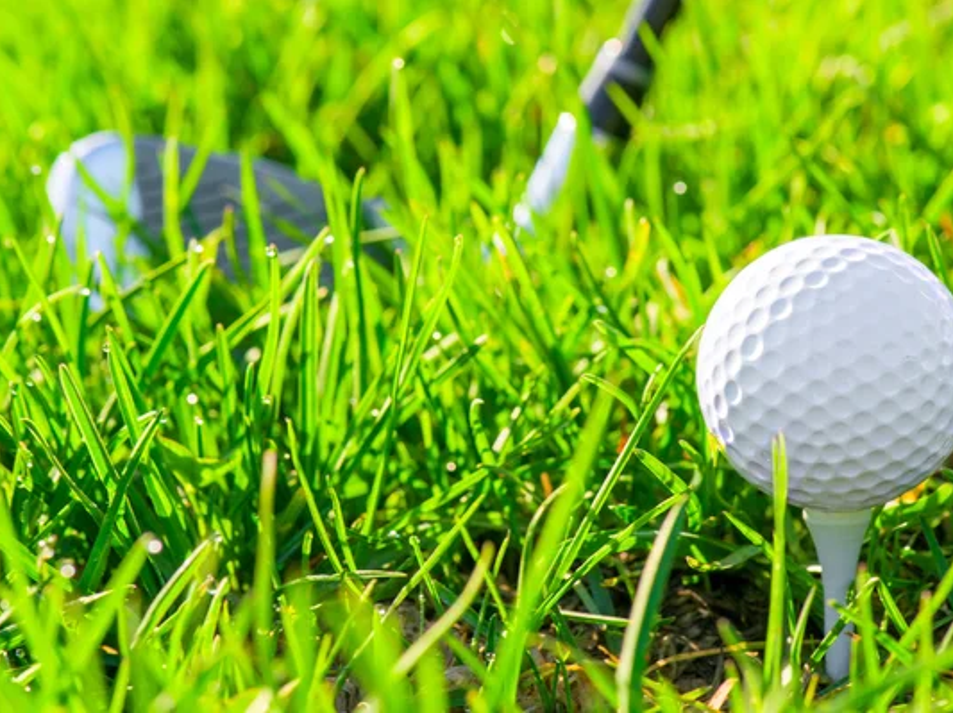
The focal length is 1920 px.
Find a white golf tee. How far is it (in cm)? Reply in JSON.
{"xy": [837, 572], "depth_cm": 30.3}
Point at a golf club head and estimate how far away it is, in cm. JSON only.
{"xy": [197, 215], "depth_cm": 45.7}
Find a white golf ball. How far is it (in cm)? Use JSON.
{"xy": [835, 372], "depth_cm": 29.1}
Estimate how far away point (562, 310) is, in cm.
37.6
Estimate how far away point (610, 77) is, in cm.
47.6
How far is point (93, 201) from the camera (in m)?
0.439
